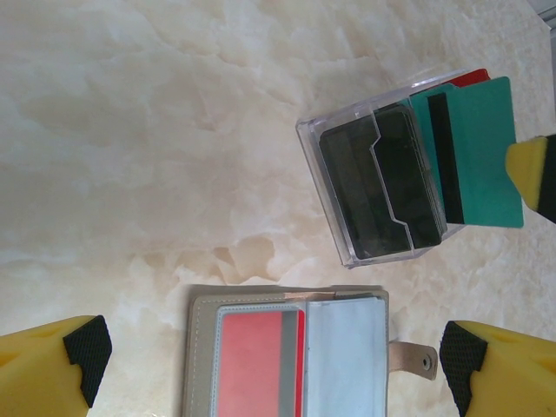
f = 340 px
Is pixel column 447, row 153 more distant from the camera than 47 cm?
no
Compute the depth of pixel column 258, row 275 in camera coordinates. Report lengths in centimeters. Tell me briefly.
Looking through the camera, pixel column 258, row 275 is about 19.9 cm away.
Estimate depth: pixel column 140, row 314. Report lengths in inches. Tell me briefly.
Pixel column 140, row 314 appears at a camera distance of 6.2 in.
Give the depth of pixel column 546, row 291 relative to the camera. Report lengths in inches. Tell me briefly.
Pixel column 546, row 291 is at a depth of 18.7 in.
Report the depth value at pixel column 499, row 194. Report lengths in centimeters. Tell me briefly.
The depth of pixel column 499, row 194 is 21.0 cm.
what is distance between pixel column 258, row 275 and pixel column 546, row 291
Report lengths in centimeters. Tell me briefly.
The Euclidean distance from pixel column 258, row 275 to pixel column 546, row 291 measures 48.7 cm.
